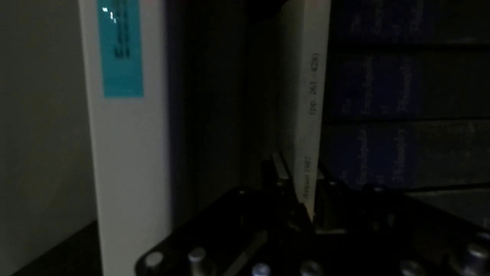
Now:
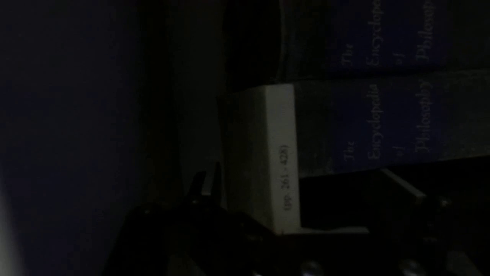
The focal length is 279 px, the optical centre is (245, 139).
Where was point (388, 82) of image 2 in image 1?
[375, 127]
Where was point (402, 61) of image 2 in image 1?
[386, 113]
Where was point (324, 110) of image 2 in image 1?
[326, 145]
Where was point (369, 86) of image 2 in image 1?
[361, 129]
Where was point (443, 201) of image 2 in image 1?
on the gripper
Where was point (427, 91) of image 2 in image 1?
[404, 136]
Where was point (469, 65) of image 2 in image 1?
[437, 118]
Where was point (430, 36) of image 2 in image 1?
[408, 95]
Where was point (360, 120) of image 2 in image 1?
[352, 154]
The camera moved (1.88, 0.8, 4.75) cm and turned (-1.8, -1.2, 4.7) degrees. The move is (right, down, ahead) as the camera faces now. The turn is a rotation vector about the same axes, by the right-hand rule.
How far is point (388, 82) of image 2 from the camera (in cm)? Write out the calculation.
Same point in image 1: (375, 127)
Lens distortion: small
With the camera's turn undone = (375, 127) rotated by (1.8, 1.2, -4.7) degrees = (381, 107)
Shift in y = 107 - 82 = 25 px
Pixels from centre = 107 - 139 = -32 px
Depth = (focal length × move down - pixels from centre × move ahead) / shift = (279 × 0.8 - (-32) × 4.75) / 25 = (223.2 - (-152)) / 25 = 375.2 / 25 = 15.0 cm
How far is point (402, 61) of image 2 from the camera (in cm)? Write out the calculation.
Same point in image 1: (386, 113)
Lens distortion: small
With the camera's turn undone = (386, 113) rotated by (1.8, 1.2, -4.7) degrees = (391, 92)
Shift in y = 92 - 61 = 31 px
Pixels from centre = 92 - 139 = -47 px
Depth = (focal length × move down - pixels from centre × move ahead) / shift = (279 × 0.8 - (-47) × 4.75) / 31 = (223.2 - (-223.25)) / 31 = 446.45 / 31 = 14.4 cm
